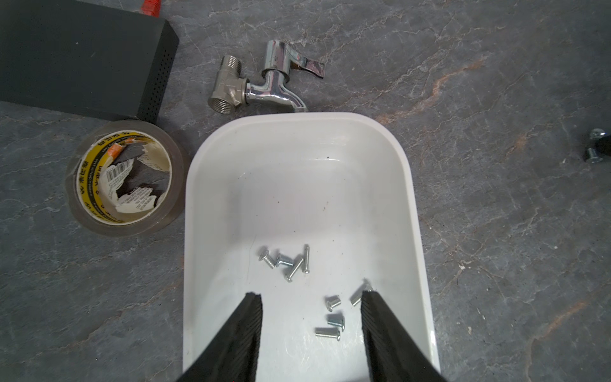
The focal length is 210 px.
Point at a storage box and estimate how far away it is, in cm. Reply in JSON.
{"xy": [298, 138], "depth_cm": 18.5}
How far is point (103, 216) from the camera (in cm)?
18.8
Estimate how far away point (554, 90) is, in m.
0.261
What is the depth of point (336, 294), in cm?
20.1
